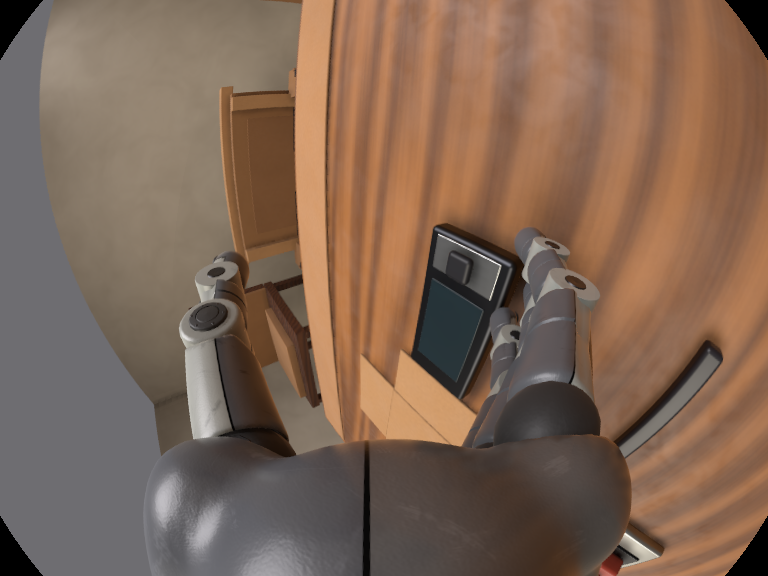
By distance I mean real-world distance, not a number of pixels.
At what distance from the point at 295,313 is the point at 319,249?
2.839 meters

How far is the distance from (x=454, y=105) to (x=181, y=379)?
3.501m

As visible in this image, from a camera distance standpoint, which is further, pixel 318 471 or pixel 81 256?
pixel 81 256

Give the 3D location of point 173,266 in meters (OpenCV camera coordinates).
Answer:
(-1.905, -0.195, 1.911)

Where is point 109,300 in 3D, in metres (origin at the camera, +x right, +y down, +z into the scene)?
(-2.518, 0.115, 1.544)

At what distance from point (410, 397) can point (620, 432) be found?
0.274 meters

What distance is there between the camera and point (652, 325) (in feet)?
0.349

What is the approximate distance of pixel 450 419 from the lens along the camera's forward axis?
0.975ft

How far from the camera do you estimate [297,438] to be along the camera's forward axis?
2.319m

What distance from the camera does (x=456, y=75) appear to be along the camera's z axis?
0.160 meters

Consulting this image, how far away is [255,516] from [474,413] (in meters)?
0.287

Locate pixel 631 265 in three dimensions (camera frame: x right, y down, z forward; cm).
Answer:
(14.8, -1.3, 11.3)

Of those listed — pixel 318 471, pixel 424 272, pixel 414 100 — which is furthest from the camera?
pixel 424 272

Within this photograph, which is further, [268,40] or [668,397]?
[268,40]

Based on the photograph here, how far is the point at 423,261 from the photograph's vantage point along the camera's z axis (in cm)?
26.4

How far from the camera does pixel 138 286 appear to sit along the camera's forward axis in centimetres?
172.7

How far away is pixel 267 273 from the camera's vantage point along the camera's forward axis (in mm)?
2616

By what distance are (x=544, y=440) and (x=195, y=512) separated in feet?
0.190

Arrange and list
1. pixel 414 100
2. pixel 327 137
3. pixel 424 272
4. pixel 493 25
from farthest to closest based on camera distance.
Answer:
pixel 327 137
pixel 424 272
pixel 414 100
pixel 493 25

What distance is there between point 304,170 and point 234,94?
1.429 meters

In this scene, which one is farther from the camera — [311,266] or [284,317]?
[284,317]

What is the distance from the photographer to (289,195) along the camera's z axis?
173.6cm

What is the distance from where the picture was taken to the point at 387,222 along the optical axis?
0.290 meters
